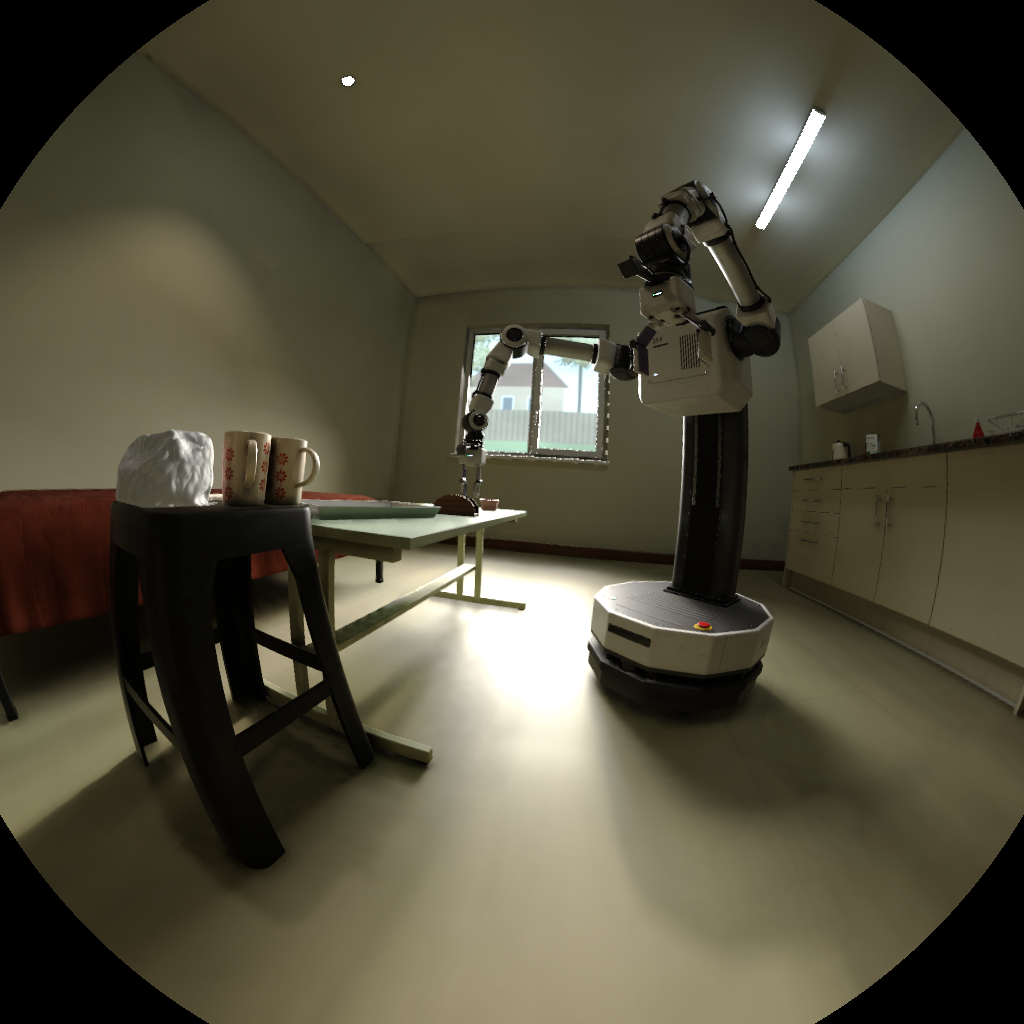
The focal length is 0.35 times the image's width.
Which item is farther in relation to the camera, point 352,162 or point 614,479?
point 614,479

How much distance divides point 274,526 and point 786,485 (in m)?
3.80

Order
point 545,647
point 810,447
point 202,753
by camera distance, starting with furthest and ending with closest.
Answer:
1. point 810,447
2. point 545,647
3. point 202,753

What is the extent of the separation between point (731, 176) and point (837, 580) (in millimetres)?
2602

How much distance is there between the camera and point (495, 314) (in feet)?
10.77

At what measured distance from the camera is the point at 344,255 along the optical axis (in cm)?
218.0

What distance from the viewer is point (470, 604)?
166.1 cm

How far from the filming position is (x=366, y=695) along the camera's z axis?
0.79 m

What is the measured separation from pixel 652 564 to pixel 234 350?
3535 mm

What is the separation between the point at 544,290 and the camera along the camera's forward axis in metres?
3.17

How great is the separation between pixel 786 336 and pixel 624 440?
88.11 inches

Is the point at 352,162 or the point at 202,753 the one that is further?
the point at 352,162

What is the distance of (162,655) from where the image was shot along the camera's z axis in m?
0.24

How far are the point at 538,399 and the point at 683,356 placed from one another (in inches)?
100.22

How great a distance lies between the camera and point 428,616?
1.44 metres

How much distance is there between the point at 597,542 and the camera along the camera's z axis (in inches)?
124.94

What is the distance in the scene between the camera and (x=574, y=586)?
84.15 inches

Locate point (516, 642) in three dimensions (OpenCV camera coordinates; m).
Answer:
(0.016, 0.477, 1.253)

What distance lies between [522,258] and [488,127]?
1.50 meters

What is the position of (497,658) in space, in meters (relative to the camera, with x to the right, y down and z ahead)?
(-0.048, 0.480, 1.109)

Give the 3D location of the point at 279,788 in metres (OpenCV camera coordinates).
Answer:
(-0.414, 0.492, 0.406)

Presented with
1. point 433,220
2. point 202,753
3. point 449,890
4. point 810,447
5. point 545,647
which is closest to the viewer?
point 202,753
